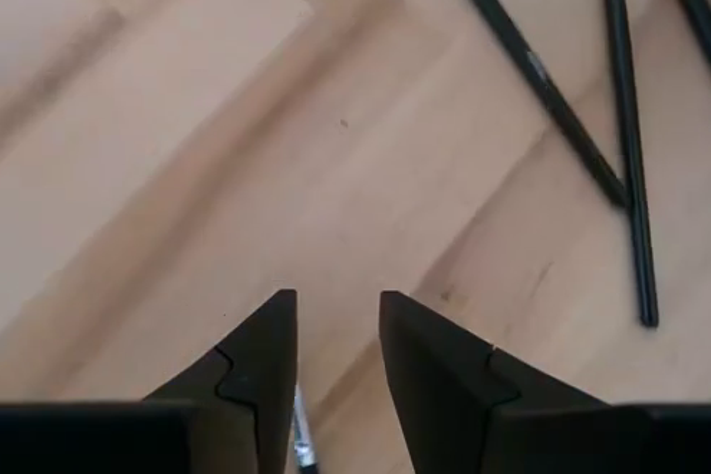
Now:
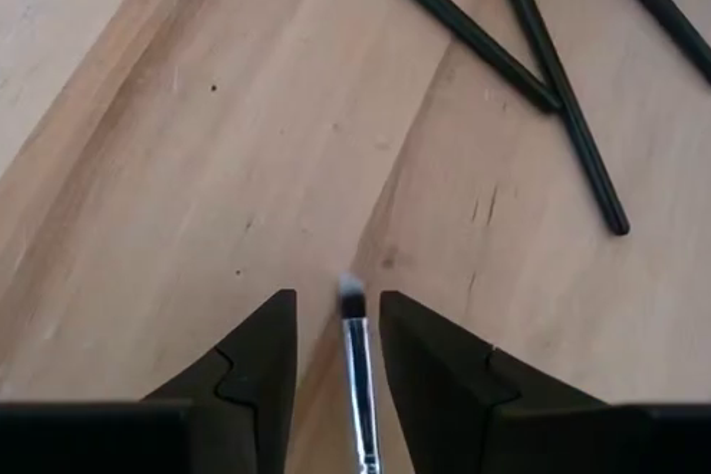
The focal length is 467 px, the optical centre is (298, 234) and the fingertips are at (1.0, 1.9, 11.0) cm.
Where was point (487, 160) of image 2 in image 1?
[552, 234]
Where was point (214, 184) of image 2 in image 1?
[324, 201]
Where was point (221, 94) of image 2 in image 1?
[348, 128]
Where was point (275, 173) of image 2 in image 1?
[372, 204]
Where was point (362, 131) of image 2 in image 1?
[453, 185]
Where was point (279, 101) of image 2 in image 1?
[392, 145]
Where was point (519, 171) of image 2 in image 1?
[578, 251]
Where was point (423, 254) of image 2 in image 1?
[475, 297]
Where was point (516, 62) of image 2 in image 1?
[601, 157]
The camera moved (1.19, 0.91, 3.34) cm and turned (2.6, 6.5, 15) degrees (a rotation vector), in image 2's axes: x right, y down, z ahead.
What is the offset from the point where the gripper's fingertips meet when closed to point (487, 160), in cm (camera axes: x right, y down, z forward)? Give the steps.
In image 1: (552, 234)
Lens distortion: small
Corrected for the turn = (552, 234) rotated by (-2.6, -6.5, -15) degrees = (482, 199)
Parallax in y = 199 − 160 = 39 px
Pixels from centre = 199 − 234 = -35 px
Depth = (focal length × move down − pixels from centre × move ahead) ÷ parallax = (467 × 0.91 − (-35) × 3.34) ÷ 39 = (424.97 − (-116.9)) ÷ 39 = 541.87 ÷ 39 = 13.9 cm
Right of the camera = (x − centre x) × depth ÷ focal length = (487 − 298) × 13.9 ÷ 467 = 5.6 cm
Down from the camera = (y − centre y) × depth ÷ focal length = (160 − 234) × 13.9 ÷ 467 = -2.2 cm
From the fingertips = (right, down, depth) − fingertips = (5.6, -2.2, 13.9) − (1.0, 1.9, 11.0) = (4.6, -4.1, 2.9) cm
Between the fingers? no
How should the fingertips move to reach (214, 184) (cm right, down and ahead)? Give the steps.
In image 1: (324, 201)
Lens distortion: small
Corrected for the turn = (324, 201) rotated by (-2.6, -6.5, -15) degrees = (265, 223)
Parallax in x = 265 − 214 = 51 px
Pixels from centre = 265 − 298 = -33 px
Depth = (focal length × move right − pixels from centre × move ahead) ÷ parallax = (467 × 1.19 − (-33) × 3.34) ÷ 51 = (555.73 − (-110.22)) ÷ 51 = 665.95 ÷ 51 = 13.1 cm
Right of the camera = (x − centre x) × depth ÷ focal length = (214 − 298) × 13.1 ÷ 467 = -2.4 cm
Down from the camera = (y − centre y) × depth ÷ focal length = (184 − 234) × 13.1 ÷ 467 = -1.4 cm
From the fingertips = (right, down, depth) − fingertips = (-2.4, -1.4, 13.1) − (1.0, 1.9, 11.0) = (-3.4, -3.3, 2.1) cm
Between the fingers? no
